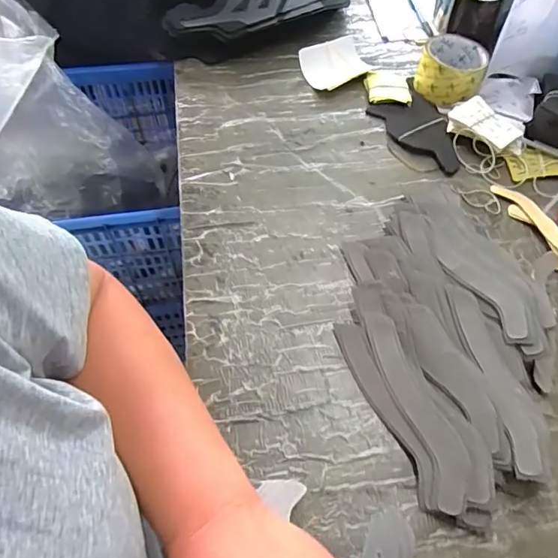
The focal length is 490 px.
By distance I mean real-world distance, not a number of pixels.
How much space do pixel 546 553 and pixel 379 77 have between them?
22.11 inches

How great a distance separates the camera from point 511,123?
1.900 ft

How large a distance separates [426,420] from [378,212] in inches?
9.23

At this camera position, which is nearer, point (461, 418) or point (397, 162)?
point (461, 418)

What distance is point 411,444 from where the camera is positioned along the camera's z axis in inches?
15.99

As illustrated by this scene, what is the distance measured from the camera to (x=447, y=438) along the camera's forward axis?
39.7 centimetres

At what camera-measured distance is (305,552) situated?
286 mm

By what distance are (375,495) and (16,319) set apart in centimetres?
29.0

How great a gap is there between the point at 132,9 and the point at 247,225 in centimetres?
48.8

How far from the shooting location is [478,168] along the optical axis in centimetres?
57.4

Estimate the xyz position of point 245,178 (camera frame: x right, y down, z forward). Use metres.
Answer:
(-0.039, -0.123, 0.569)

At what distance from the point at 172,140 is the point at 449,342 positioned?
0.87 meters

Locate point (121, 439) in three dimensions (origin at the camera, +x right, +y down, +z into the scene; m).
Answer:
(-0.095, 0.095, 0.318)

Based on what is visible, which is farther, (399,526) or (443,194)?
(443,194)

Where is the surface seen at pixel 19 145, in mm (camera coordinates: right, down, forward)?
(-483, -257, 909)

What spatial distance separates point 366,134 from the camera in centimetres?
60.2

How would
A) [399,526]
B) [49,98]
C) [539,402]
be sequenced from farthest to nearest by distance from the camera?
[49,98]
[539,402]
[399,526]

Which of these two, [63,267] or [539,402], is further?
[539,402]

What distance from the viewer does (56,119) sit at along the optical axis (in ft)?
2.99

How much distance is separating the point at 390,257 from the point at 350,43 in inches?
14.43

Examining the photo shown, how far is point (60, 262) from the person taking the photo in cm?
33.2

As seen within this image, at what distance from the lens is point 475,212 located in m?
0.55

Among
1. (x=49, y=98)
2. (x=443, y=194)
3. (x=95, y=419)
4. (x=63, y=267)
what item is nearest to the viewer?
(x=95, y=419)
